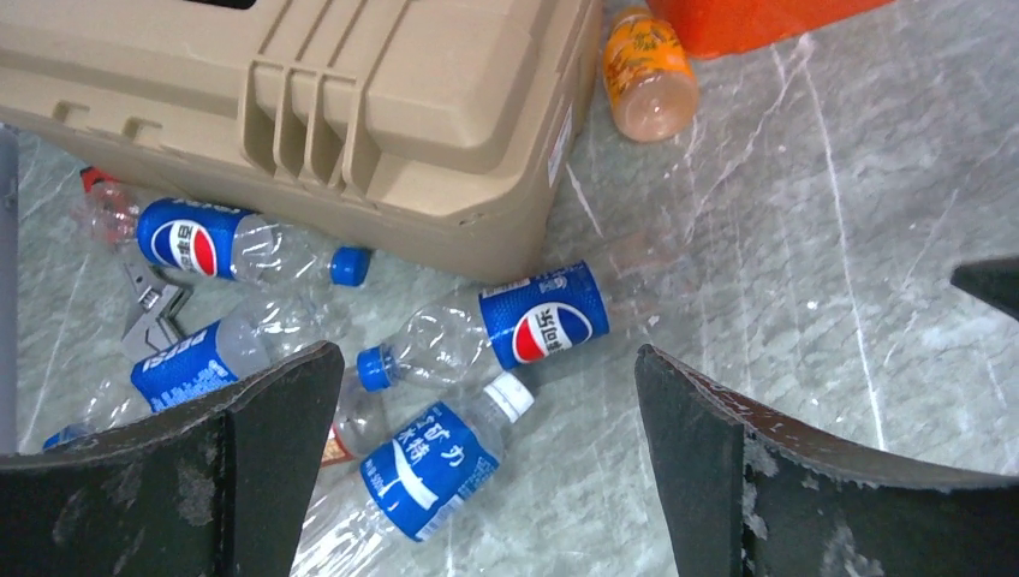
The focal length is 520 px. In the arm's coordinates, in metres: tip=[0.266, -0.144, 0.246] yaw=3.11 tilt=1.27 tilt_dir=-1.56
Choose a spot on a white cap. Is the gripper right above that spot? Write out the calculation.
White cap: pixel (507, 391)
Spot straight below the gripper: (535, 440)
Error right in the image ~ -0.016 m
Error up in the image ~ 0.029 m
Image right, in the arm's axes = (cos(yaw), sin(yaw)) = (cos(3.11), sin(3.11)) = (-1.000, 0.032)
Image up, in the arm's axes = (-sin(yaw), cos(yaw)) = (-0.032, -1.000)
Move = error right * image right + error up * image up = -0.016 * (-1.000, 0.032) + 0.029 * (-0.032, -1.000) = (0.015, -0.030) m
Target = tip + move = (0.266, -0.144) + (0.015, -0.030) = (0.281, -0.174) m
Distance to move = sqrt(0.015**2 + (-0.030)**2) = 0.034 m
Lined up (within 0.02 m)? 0.034 >= 0.02, so no
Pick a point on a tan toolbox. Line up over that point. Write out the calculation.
Tan toolbox: pixel (373, 119)
Spot straight below the gripper: (535, 440)
Error right in the image ~ -0.053 m
Error up in the image ~ 0.104 m
Image right, in the arm's axes = (cos(yaw), sin(yaw)) = (cos(3.11), sin(3.11)) = (-1.000, 0.032)
Image up, in the arm's axes = (-sin(yaw), cos(yaw)) = (-0.032, -1.000)
Move = error right * image right + error up * image up = -0.053 * (-1.000, 0.032) + 0.104 * (-0.032, -1.000) = (0.050, -0.106) m
Target = tip + move = (0.266, -0.144) + (0.050, -0.106) = (0.316, -0.250) m
Distance to move = sqrt(0.050**2 + (-0.106)**2) = 0.117 m
Lined up already (within 0.02 m)? 0.117 >= 0.02, so no
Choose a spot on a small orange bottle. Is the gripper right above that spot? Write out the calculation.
Small orange bottle: pixel (653, 90)
Spot straight below the gripper: (535, 440)
Error right in the image ~ 0.091 m
Error up in the image ~ 0.235 m
Image right, in the arm's axes = (cos(yaw), sin(yaw)) = (cos(3.11), sin(3.11)) = (-1.000, 0.032)
Image up, in the arm's axes = (-sin(yaw), cos(yaw)) = (-0.032, -1.000)
Move = error right * image right + error up * image up = 0.091 * (-1.000, 0.032) + 0.235 * (-0.032, -1.000) = (-0.099, -0.232) m
Target = tip + move = (0.266, -0.144) + (-0.099, -0.232) = (0.167, -0.376) m
Distance to move = sqrt((-0.099)**2 + (-0.232)**2) = 0.252 m
Lined up (within 0.02 m)? 0.252 >= 0.02, so no
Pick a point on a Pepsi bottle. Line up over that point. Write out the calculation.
Pepsi bottle: pixel (218, 241)
Spot straight below the gripper: (535, 440)
Error right in the image ~ -0.234 m
Error up in the image ~ 0.138 m
Image right, in the arm's axes = (cos(yaw), sin(yaw)) = (cos(3.11), sin(3.11)) = (-1.000, 0.032)
Image up, in the arm's axes = (-sin(yaw), cos(yaw)) = (-0.032, -1.000)
Move = error right * image right + error up * image up = -0.234 * (-1.000, 0.032) + 0.138 * (-0.032, -1.000) = (0.230, -0.145) m
Target = tip + move = (0.266, -0.144) + (0.230, -0.145) = (0.496, -0.289) m
Distance to move = sqrt(0.230**2 + (-0.145)**2) = 0.272 m
Lined up already (within 0.02 m)? 0.272 >= 0.02, so no
